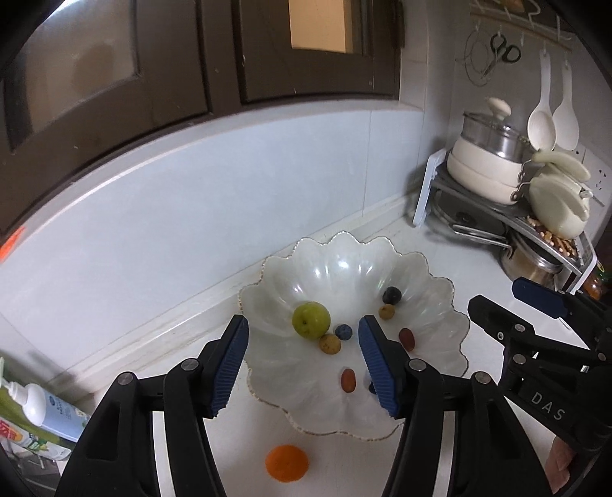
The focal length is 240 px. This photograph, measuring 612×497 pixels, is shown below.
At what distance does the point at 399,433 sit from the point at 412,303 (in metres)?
0.182

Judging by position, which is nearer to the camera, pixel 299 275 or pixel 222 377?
pixel 222 377

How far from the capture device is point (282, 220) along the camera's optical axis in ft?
1.037

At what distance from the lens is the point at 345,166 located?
0.330 meters

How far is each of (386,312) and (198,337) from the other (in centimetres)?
27.0

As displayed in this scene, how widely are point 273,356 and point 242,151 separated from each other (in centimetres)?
23.6

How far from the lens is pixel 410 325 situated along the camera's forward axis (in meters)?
0.294

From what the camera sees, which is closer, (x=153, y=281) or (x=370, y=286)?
(x=153, y=281)

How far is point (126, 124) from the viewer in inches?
6.79

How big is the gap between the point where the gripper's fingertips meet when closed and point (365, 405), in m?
0.174

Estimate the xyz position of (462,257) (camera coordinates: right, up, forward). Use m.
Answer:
(0.329, 0.006, 0.405)

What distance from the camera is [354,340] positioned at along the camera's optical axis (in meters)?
0.295

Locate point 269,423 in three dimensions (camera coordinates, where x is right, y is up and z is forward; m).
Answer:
(-0.039, -0.192, 0.225)

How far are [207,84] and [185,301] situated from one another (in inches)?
10.96

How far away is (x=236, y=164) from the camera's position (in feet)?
0.750

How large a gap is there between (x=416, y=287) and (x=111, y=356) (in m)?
0.454

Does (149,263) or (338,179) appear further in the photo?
(338,179)

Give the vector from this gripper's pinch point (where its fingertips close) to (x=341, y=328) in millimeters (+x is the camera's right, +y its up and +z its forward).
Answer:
(49, -54, 160)

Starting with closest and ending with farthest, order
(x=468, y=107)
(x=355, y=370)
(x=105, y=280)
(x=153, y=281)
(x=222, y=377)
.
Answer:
(x=222, y=377), (x=105, y=280), (x=153, y=281), (x=355, y=370), (x=468, y=107)

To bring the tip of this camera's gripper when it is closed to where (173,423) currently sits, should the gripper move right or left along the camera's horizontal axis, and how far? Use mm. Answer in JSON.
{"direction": "left", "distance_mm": 36}

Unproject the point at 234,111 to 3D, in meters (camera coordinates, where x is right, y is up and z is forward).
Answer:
(-0.087, 0.187, 0.245)

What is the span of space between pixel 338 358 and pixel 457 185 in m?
0.366

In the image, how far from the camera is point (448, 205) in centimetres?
47.7

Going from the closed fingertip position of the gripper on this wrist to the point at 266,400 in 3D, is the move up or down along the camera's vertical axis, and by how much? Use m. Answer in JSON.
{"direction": "down", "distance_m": 0.096}

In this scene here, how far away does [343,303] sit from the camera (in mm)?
336

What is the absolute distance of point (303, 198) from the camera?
31.5cm

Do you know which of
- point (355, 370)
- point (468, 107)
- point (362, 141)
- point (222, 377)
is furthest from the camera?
point (468, 107)
